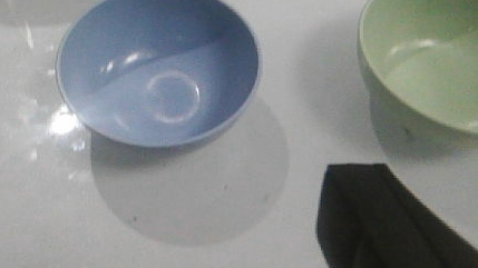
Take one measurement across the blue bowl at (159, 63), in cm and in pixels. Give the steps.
True span ≈ 13.2 cm
Edge pixels: (57, 66), (259, 66)
Span in pixels = 259 − 57 = 202 px
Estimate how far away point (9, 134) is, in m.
0.40
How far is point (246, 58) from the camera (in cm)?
36.9
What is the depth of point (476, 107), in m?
0.38
